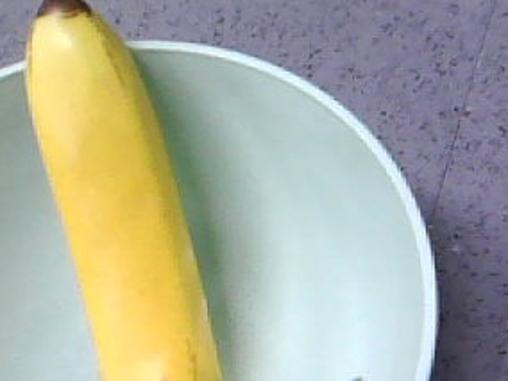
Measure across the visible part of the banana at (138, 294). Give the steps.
Physical size ~ 3.7 cm
Edge pixels: (86, 307), (199, 280)
Apparent size = sqrt((199 - 86)**2 + (307 - 280)**2) = 116 px
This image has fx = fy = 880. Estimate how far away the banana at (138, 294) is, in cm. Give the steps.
Distance = focal length * physical size / apparent size = 880 * 3.7 / 116 = 28.1 cm
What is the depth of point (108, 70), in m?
0.27
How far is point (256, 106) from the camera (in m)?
0.29
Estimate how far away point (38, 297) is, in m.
0.33
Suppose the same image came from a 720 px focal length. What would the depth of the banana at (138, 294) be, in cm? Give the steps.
Distance = focal length * physical size / apparent size = 720 * 3.7 / 116 = 23.0 cm
